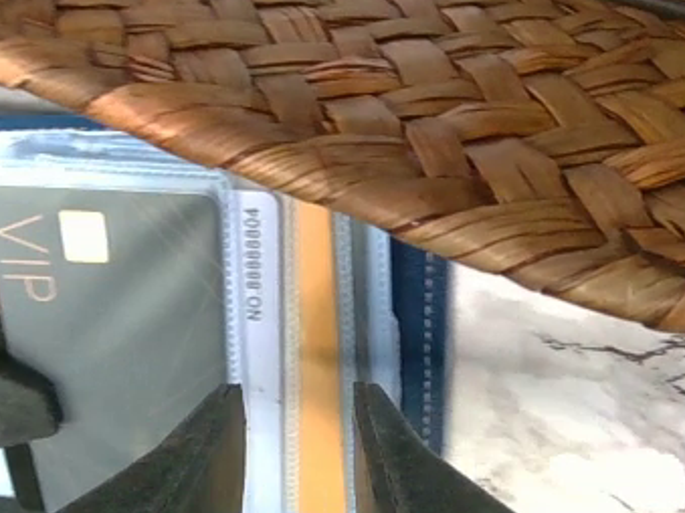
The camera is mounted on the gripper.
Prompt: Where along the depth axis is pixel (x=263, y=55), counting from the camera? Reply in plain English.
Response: Roughly 0.100 metres from the viewpoint.

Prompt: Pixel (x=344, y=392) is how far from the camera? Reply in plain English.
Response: 0.165 metres.

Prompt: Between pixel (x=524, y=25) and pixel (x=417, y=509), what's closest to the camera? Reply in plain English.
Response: Pixel (x=417, y=509) is the nearer one.

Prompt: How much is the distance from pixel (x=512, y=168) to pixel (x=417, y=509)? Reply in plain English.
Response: 0.038 metres

